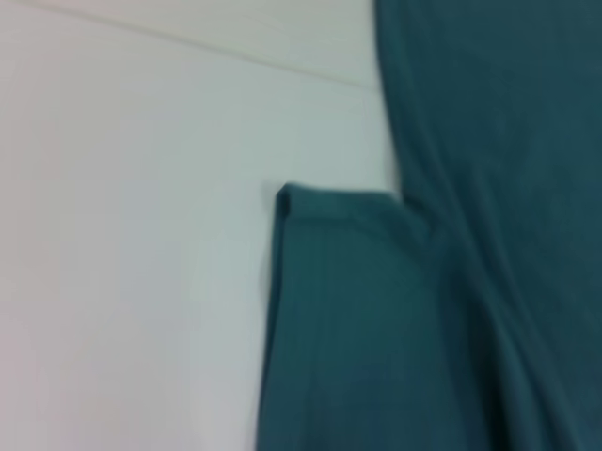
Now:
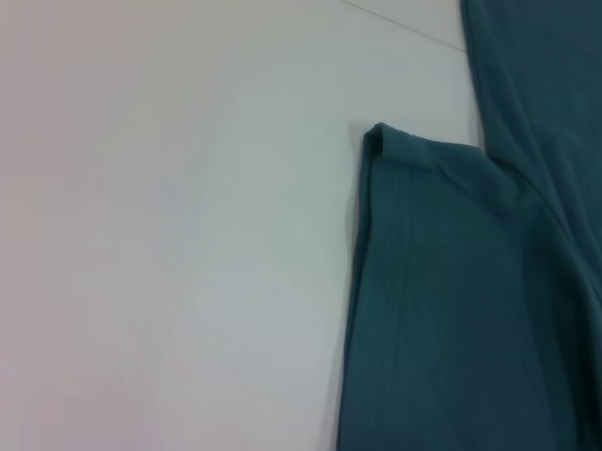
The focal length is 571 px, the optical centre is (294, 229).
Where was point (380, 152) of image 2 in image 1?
[289, 213]
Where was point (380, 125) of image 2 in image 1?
[288, 186]
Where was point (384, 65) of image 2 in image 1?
[296, 119]
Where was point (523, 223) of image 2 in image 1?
[436, 261]
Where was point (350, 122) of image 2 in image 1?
[262, 184]
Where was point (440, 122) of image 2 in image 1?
[354, 169]
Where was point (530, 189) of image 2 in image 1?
[441, 227]
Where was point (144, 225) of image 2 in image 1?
[55, 323]
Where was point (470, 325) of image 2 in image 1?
[382, 373]
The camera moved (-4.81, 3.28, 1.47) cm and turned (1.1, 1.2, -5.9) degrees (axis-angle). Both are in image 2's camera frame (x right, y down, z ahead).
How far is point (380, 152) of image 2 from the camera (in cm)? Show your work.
Match in image 1: (289, 213)
Lens distortion: small
With the camera's turn undone = (289, 213) rotated by (-1.1, -1.2, 5.9) degrees = (278, 223)
Disparity in x = 278 − 380 = -102 px
Pixels from centre = 278 − 294 = -16 px
Depth = (focal length × move right − pixels from centre × move ahead) ÷ disparity = (571 × (-4.81) − (-16) × 1.47) ÷ (-102) = (-2746.51 − (-23.52)) ÷ (-102) = -2722.99 ÷ (-102) = 26.7 cm
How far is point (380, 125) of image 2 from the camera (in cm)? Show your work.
Match in image 1: (288, 186)
Lens distortion: small
With the camera's turn undone = (288, 186) rotated by (-1.1, -1.2, 5.9) degrees = (280, 196)
Disparity in x = 280 − 380 = -100 px
Pixels from centre = 280 − 294 = -14 px
Depth = (focal length × move right − pixels from centre × move ahead) ÷ disparity = (571 × (-4.81) − (-14) × 1.47) ÷ (-100) = (-2746.51 − (-20.58)) ÷ (-100) = -2725.93 ÷ (-100) = 27.3 cm
